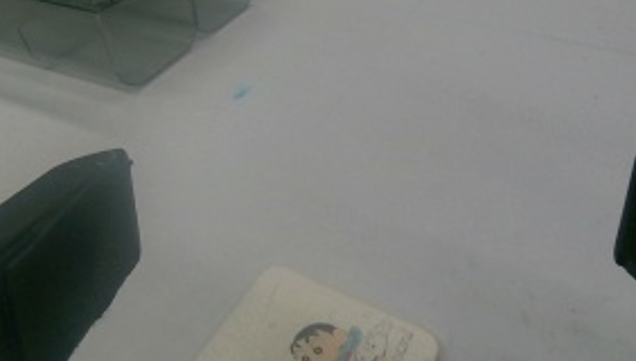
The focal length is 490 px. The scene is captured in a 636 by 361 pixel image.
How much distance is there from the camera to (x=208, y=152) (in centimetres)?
20.6

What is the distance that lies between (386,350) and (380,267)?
3.2cm

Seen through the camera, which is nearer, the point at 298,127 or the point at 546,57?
the point at 298,127

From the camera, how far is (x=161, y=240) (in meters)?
0.173

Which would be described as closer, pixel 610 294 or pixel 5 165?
pixel 610 294

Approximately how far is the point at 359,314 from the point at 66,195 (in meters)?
0.096

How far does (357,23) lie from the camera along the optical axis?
0.937 feet

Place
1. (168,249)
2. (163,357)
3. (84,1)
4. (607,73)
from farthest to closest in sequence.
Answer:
1. (607,73)
2. (84,1)
3. (168,249)
4. (163,357)

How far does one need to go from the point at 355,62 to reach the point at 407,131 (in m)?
0.063

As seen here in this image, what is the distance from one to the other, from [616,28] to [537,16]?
45 mm

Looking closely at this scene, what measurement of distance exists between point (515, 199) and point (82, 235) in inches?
6.10

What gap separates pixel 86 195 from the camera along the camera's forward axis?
0.235ft

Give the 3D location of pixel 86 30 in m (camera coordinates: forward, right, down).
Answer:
(0.214, -0.101, -0.066)

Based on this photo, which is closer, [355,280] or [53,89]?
[355,280]

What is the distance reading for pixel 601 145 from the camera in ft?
0.668

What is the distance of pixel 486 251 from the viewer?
16.6 cm

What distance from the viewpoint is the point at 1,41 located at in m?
0.256

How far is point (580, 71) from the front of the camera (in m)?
0.245

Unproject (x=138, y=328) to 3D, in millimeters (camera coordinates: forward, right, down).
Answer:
(150, -53, 44)

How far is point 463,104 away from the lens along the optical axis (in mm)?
225

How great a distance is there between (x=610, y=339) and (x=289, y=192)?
0.114 metres

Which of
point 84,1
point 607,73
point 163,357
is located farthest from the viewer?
point 607,73

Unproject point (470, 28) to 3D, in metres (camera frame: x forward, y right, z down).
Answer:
(0.280, 0.089, -0.089)
